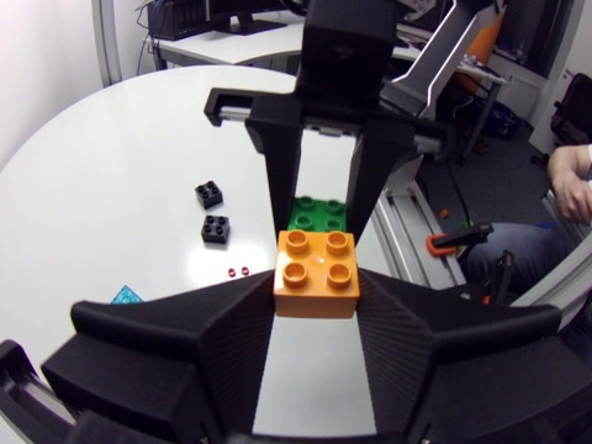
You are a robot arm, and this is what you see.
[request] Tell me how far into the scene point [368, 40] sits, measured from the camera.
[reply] 4.0 inches.
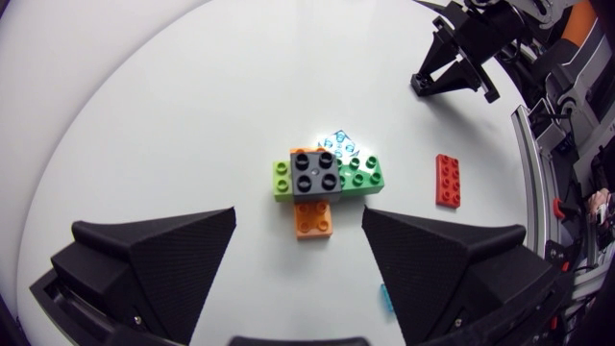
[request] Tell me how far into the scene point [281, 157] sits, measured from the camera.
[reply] 9.3 inches.
